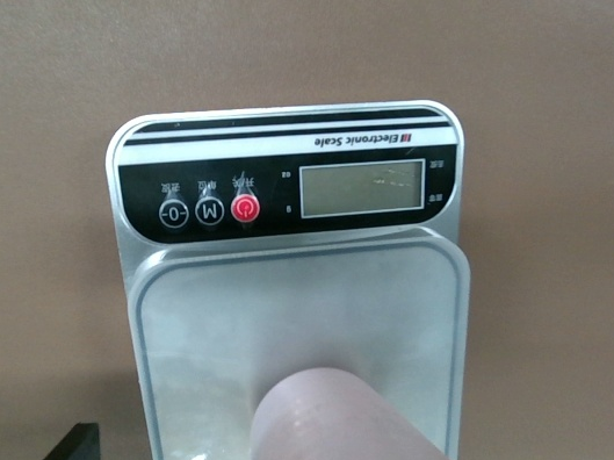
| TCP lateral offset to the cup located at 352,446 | Right 3.8cm. |
